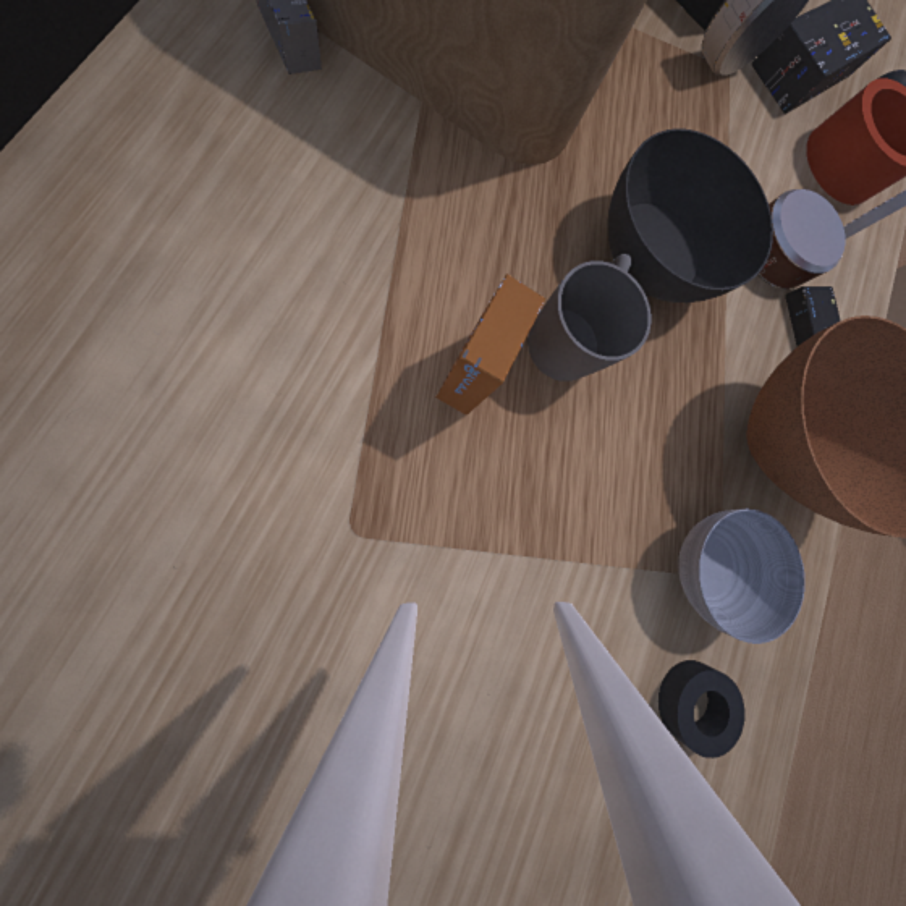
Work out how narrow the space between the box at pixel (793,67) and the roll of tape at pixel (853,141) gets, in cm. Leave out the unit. 3
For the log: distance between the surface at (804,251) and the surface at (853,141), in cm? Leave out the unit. 15
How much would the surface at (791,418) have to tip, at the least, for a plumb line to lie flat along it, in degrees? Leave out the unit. 8
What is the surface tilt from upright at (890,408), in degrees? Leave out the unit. 29
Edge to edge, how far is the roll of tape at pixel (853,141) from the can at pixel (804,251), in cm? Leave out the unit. 7
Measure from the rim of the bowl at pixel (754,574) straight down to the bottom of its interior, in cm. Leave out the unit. 4
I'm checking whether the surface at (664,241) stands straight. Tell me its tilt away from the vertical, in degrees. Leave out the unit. 90
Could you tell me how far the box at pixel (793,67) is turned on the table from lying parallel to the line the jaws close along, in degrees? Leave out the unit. 36
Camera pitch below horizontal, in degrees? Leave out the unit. 76
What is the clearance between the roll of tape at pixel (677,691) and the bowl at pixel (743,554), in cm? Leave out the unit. 3
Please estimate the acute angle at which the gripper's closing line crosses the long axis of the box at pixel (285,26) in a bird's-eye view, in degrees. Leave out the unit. 65
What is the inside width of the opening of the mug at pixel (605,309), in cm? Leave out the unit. 7
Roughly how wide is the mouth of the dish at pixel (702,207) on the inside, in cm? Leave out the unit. 13
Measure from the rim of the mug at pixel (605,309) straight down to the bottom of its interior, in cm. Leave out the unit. 5
